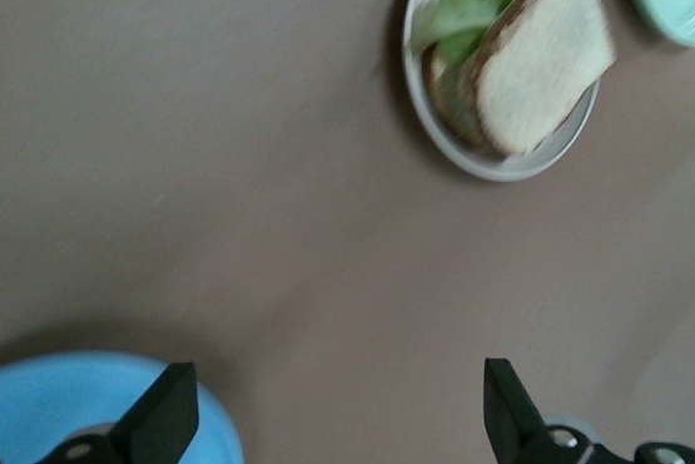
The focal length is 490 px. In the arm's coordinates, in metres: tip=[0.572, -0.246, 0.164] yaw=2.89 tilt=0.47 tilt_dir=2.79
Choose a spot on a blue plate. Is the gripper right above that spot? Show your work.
Blue plate: at (35, 401)
Going straight down, the gripper lands at: (239, 253)
Gap right in the picture ≈ -0.115 m
Gap up in the picture ≈ -0.063 m
Picture right, in the arm's axes = (cos(yaw), sin(yaw)) = (cos(2.89), sin(2.89)) = (-0.969, 0.249)
Picture up, in the arm's axes = (-sin(yaw), cos(yaw)) = (-0.249, -0.969)
Move = gap right × picture right + gap up × picture up = -0.115 × (-0.969, 0.249) + (-0.063) × (-0.249, -0.969) = (0.127, 0.032) m
New position = tip + move = (0.572, -0.246) + (0.127, 0.032) = (0.699, -0.214) m
Length of the move = √(0.127² + 0.032²) = 0.131 m
Lined up (within 0.02 m)? 0.131 ≥ 0.02, so no
